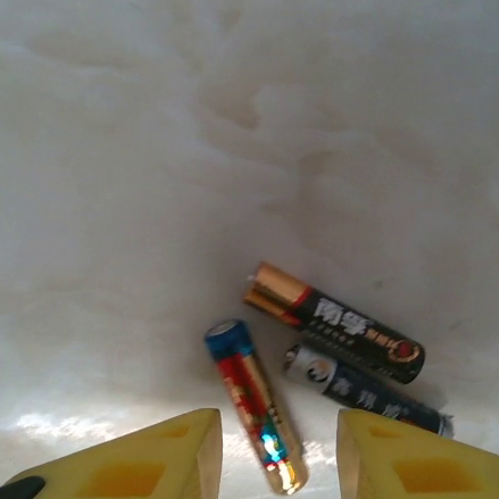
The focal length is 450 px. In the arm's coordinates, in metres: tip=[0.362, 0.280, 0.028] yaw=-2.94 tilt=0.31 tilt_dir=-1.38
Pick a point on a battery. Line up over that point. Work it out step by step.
Battery: pixel (362, 341)
Where the gripper would land: (280, 412)
Gap right in the picture ≈ 0.018 m
Gap up in the picture ≈ 0.018 m
Picture right, in the arm's axes = (cos(yaw), sin(yaw)) = (cos(-2.94), sin(-2.94)) = (-0.980, -0.200)
Picture up, in the arm's axes = (-sin(yaw), cos(yaw)) = (0.200, -0.980)
Move = gap right × picture right + gap up × picture up = 0.018 × (-0.980, -0.200) + 0.018 × (0.200, -0.980) = (-0.014, -0.021) m
New position = tip + move = (0.362, 0.280) + (-0.014, -0.021) = (0.348, 0.259) m
Distance to move = √((-0.014)² + (-0.021)²) = 0.025 m
Already lined up (within 0.02 m)? 0.025 ≥ 0.02, so no
